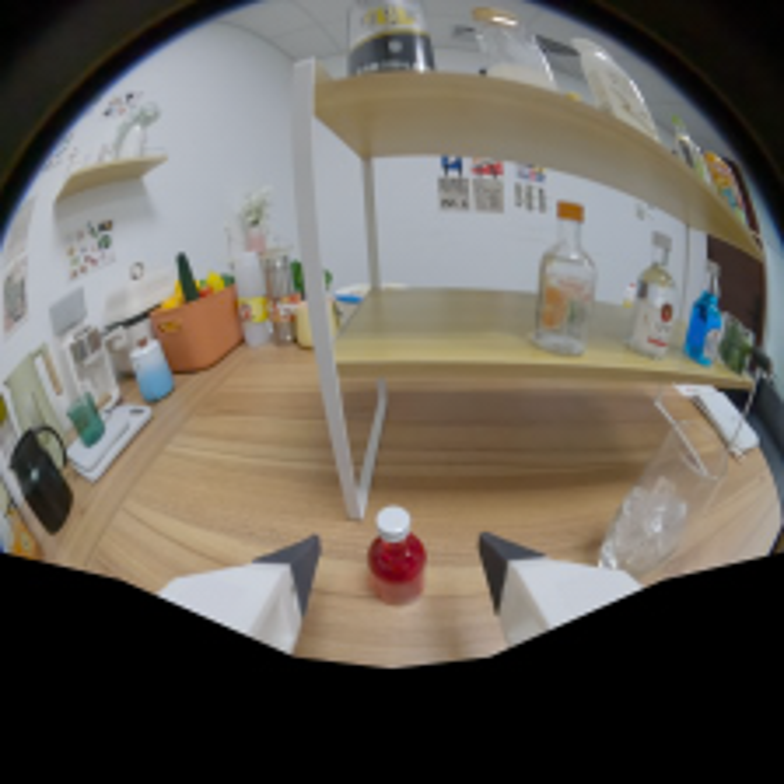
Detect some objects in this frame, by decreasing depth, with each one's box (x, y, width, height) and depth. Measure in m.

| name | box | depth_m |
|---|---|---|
| orange basket | [150, 287, 92, 84] | 0.514 |
| blue white jar | [130, 340, 45, 62] | 0.445 |
| wooden shelf | [336, 290, 416, 98] | 0.209 |
| small red bottle | [368, 508, 59, 98] | 0.159 |
| clear glass liquor bottle | [532, 203, 66, 154] | 0.147 |
| clear bottle orange cap | [556, 203, 28, 17] | 0.135 |

